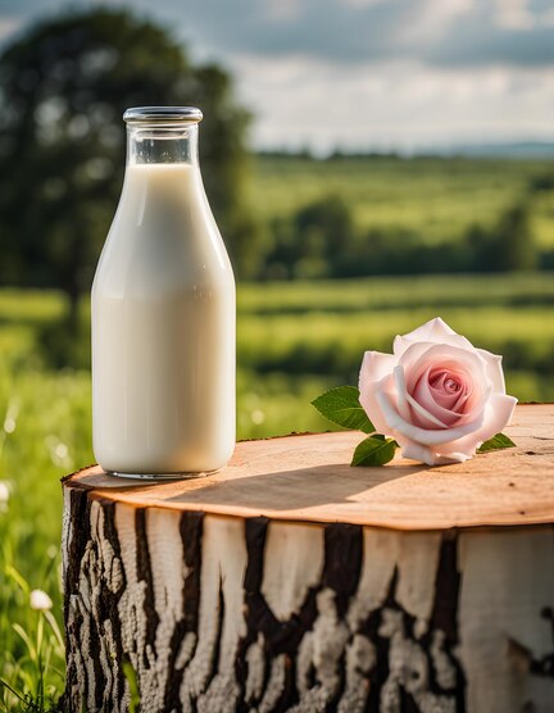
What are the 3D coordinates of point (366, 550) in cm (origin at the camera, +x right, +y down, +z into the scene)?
(13, 29, 164)

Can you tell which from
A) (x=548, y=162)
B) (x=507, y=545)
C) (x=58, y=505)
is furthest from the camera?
(x=548, y=162)

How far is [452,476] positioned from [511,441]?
214 millimetres

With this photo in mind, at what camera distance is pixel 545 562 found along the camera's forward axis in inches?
64.3

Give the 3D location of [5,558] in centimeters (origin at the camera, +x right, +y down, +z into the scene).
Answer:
(-70, 52, 285)

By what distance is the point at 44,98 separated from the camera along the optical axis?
15772mm

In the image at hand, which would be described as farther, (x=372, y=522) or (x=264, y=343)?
(x=264, y=343)

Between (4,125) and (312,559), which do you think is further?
(4,125)

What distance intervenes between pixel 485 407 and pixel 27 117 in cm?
1458

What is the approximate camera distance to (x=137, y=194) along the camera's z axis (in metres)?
1.87

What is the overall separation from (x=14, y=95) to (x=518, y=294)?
26.6ft

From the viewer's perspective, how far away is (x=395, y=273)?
60.1 ft

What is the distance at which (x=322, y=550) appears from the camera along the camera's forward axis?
165 centimetres

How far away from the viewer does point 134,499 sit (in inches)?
71.6

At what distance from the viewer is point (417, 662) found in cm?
167

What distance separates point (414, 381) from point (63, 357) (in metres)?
14.1

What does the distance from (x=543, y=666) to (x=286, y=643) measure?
1.27 ft

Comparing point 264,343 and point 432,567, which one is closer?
point 432,567

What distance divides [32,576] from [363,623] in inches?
98.1

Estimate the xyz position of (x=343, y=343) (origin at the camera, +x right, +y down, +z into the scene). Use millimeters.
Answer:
(1006, -205, 16865)

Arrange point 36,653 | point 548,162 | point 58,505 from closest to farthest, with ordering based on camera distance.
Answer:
point 36,653 → point 58,505 → point 548,162

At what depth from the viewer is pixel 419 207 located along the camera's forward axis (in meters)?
19.0

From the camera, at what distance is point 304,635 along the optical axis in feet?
5.59
